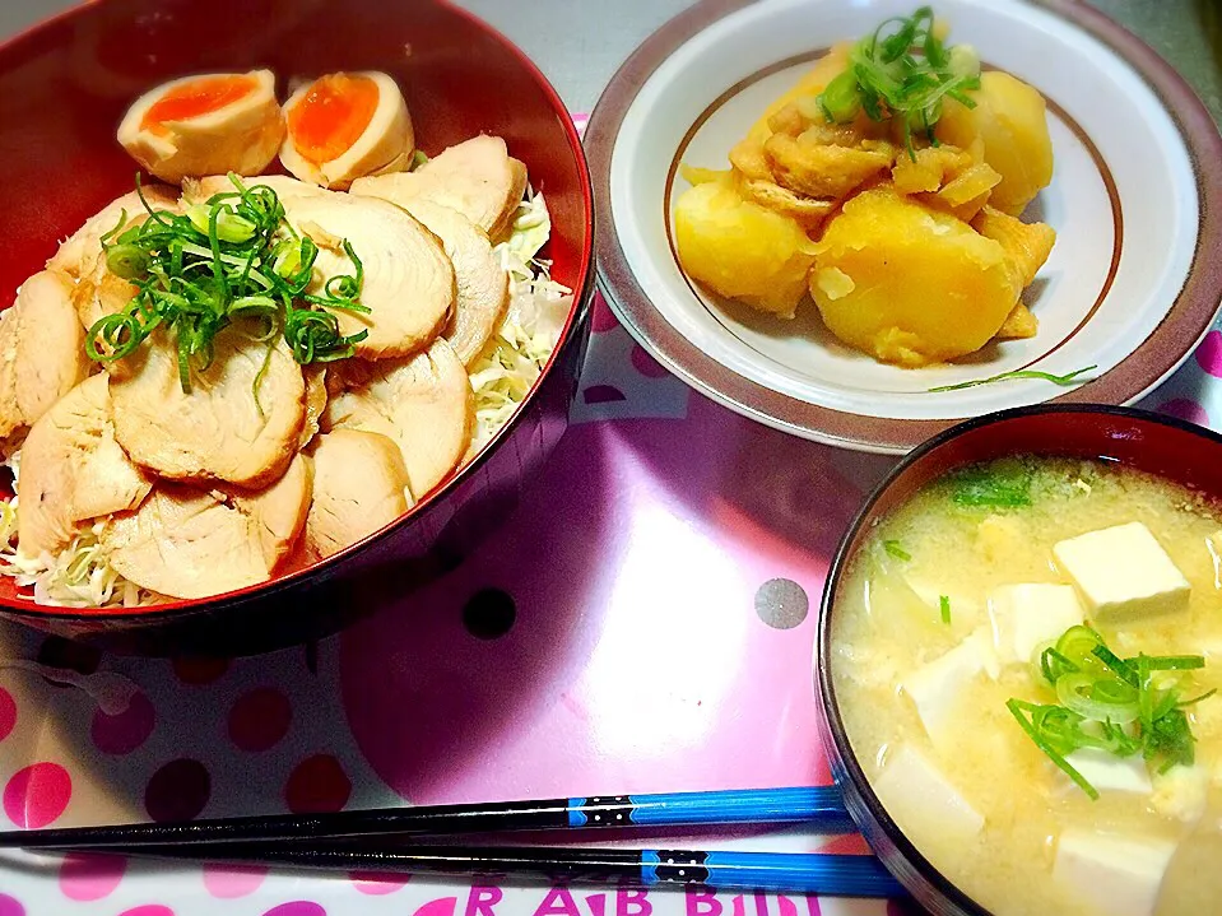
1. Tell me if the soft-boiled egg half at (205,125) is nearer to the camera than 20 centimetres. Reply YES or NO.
NO.
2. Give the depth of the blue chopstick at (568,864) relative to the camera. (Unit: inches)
Approximately 13.6 inches.
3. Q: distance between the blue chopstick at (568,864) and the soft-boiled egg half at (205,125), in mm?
Approximately 201 millimetres.
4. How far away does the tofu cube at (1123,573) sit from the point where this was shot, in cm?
Approximately 32.6 centimetres.
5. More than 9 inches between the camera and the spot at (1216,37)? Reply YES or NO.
YES.
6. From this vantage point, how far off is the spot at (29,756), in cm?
Approximately 37.1 centimetres.
